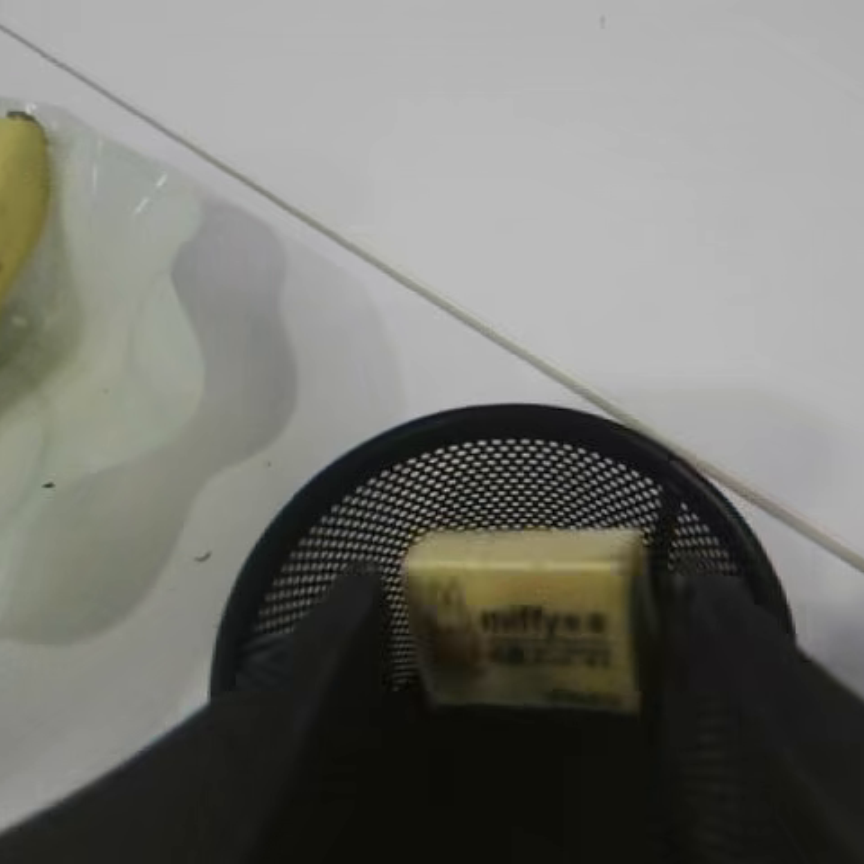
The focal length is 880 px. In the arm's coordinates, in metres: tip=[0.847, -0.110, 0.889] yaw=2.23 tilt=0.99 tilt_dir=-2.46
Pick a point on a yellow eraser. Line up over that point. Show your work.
Yellow eraser: pixel (526, 616)
Spot straight below the gripper: (519, 582)
Gap right in the image ≈ 0.001 m
Gap up in the image ≈ -0.007 m
Image right, in the arm's axes = (cos(yaw), sin(yaw)) = (cos(2.23), sin(2.23)) = (-0.612, 0.790)
Image up, in the arm's axes = (-sin(yaw), cos(yaw)) = (-0.790, -0.612)
Move = gap right × image right + gap up × image up = 0.001 × (-0.612, 0.790) + (-0.007) × (-0.790, -0.612) = (0.005, 0.005) m
New position = tip + move = (0.847, -0.110) + (0.005, 0.005) = (0.852, -0.105) m
Distance to move = √(0.005² + 0.005²) = 0.007 m
Lined up before the move (within 0.02 m)? 0.007 < 0.02, so yes
